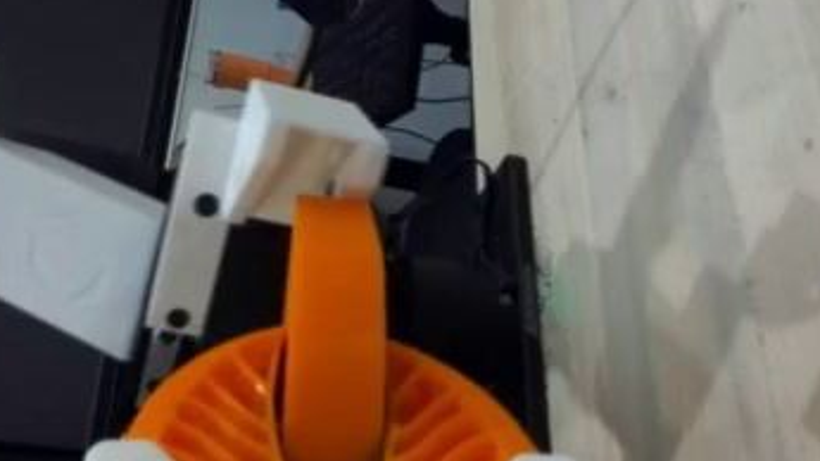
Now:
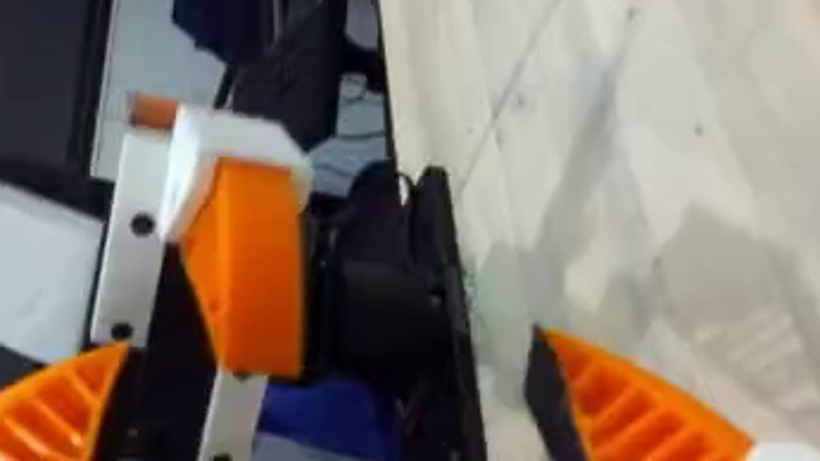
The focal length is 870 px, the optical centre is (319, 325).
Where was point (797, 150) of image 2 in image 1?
out of view
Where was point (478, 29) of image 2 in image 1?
[568, 9]
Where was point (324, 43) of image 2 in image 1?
[409, 10]
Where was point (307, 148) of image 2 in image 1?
[384, 124]
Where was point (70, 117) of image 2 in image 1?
[154, 76]
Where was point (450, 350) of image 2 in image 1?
[519, 353]
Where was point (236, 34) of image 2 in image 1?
out of view
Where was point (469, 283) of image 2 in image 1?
[543, 283]
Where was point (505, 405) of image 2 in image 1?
[575, 414]
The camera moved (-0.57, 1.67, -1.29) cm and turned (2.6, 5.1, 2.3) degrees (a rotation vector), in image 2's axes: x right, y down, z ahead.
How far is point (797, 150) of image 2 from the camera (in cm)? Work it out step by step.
Match in image 1: out of view, so can't triangulate
Depth ≈ 26.2 cm
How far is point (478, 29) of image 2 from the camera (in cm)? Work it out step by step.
Match in image 1: (568, 9)
Lens distortion: small
With the camera's turn undone = (568, 9) rotated by (-2.6, -5.1, -2.3) degrees = (471, 51)
Disparity in y = 51 − 29 = 22 px
Pixels from centre = 51 − 325 = -274 px
Depth = (focal length × move down − pixels from centre × move ahead) ÷ disparity = (870 × 1.67 − (-274) × (-1.29)) ÷ 22 = (1452.9 − 353.46) ÷ 22 = 1099.44 ÷ 22 = 50.0 cm
